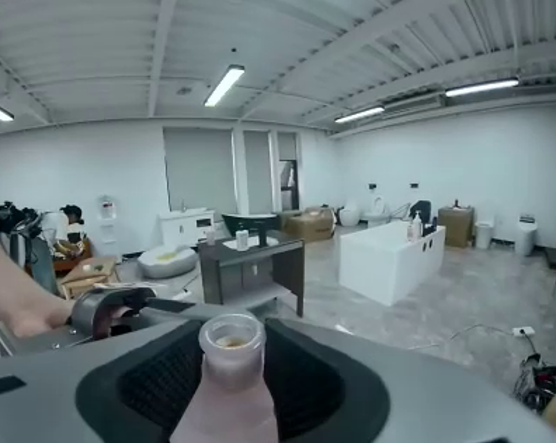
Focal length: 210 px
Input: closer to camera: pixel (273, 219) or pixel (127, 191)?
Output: pixel (127, 191)
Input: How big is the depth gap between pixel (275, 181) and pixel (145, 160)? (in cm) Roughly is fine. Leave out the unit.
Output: 195
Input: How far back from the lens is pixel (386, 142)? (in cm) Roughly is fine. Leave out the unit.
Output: 515
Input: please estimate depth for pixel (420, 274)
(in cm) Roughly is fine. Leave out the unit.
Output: 233
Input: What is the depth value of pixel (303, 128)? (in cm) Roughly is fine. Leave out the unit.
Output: 580
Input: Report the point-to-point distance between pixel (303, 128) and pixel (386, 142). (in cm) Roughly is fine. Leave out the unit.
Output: 225
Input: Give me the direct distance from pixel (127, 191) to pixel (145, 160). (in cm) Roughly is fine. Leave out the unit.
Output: 71
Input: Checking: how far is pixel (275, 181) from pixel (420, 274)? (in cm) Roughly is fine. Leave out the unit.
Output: 392
